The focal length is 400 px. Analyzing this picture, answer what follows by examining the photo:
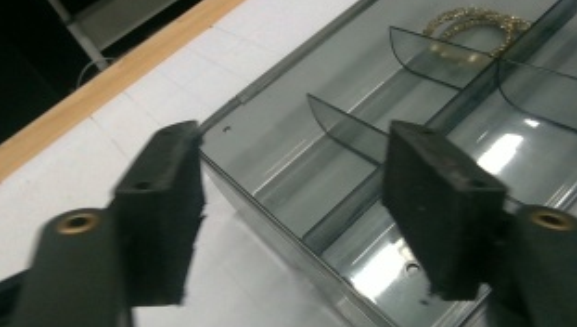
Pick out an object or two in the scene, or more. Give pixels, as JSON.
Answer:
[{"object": "clear divided box", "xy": [475, 116]}]

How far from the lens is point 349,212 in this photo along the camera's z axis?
0.505 ft

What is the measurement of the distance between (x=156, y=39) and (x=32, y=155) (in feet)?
0.52

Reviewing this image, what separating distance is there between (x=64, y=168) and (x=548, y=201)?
0.28 m

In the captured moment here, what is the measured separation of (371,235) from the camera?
0.16 meters

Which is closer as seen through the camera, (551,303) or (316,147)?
(551,303)

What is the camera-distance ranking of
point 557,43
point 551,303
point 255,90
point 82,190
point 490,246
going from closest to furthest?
point 551,303
point 490,246
point 255,90
point 557,43
point 82,190

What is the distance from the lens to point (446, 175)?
3.20 inches

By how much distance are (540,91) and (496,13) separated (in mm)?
63

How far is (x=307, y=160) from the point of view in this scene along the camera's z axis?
201mm

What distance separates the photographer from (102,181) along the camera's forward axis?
0.24 m

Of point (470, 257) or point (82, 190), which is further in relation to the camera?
point (82, 190)

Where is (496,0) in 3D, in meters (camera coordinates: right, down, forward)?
(0.115, -0.090, 0.230)

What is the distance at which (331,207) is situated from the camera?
18.0 centimetres

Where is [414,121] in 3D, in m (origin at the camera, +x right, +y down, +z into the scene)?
(0.061, -0.020, 0.198)

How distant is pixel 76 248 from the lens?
0.07 meters

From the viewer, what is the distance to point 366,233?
0.538 ft
